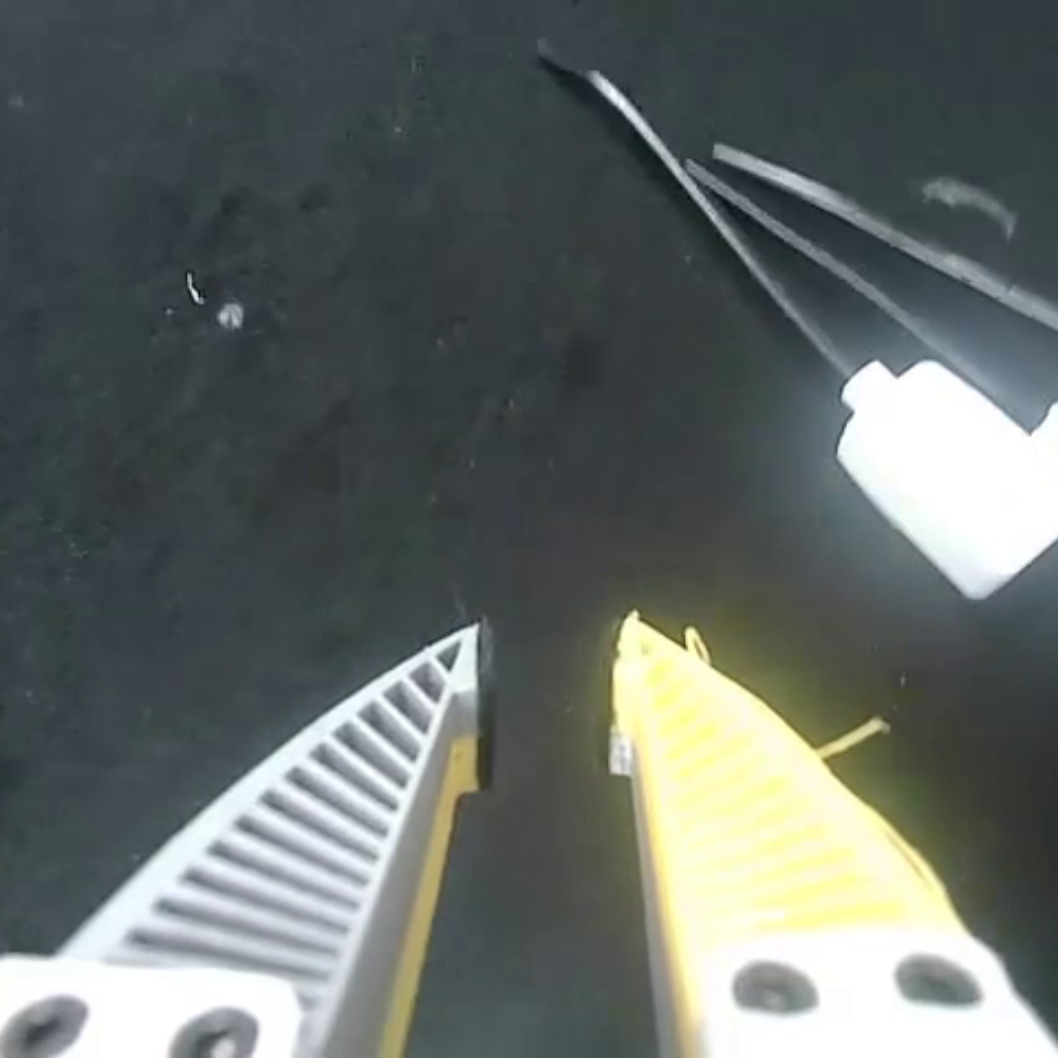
The object referred to as the white corded block at (953, 472) is roughly 54mm long.
A grasp on the white corded block at (953, 472) requires a jaw opening of about 33mm.
